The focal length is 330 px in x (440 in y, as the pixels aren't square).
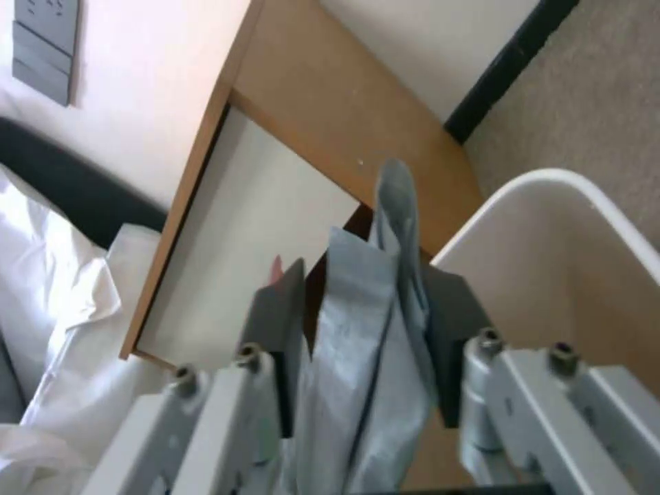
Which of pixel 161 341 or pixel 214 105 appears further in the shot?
pixel 161 341

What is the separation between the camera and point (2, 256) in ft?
1.938

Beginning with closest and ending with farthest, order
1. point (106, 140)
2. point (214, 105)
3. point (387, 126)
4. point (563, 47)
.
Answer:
point (214, 105)
point (387, 126)
point (563, 47)
point (106, 140)

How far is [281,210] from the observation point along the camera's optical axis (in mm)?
352

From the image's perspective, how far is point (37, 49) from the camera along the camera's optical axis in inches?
22.82

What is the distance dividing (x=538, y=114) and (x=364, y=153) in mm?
356

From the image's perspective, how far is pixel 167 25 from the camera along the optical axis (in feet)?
1.850

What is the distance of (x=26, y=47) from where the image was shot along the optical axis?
0.578 m

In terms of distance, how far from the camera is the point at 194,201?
0.344 m

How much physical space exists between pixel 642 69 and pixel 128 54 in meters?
0.783

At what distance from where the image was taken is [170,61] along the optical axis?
1.955 ft

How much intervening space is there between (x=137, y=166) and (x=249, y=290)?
461 millimetres

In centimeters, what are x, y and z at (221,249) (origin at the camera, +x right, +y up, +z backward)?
(-12.5, -0.2, -38.1)

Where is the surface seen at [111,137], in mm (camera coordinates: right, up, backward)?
(-448, 168, -676)

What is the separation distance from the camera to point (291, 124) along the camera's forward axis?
315mm

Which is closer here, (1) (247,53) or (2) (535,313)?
(2) (535,313)

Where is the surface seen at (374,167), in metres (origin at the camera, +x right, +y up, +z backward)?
(0.049, 0.068, -0.382)

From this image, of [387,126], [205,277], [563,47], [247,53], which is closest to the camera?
[247,53]

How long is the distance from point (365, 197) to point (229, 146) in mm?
137

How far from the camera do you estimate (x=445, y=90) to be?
63.0 centimetres

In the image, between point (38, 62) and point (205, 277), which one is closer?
point (205, 277)

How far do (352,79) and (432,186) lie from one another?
0.159 meters

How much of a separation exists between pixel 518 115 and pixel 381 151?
325 millimetres
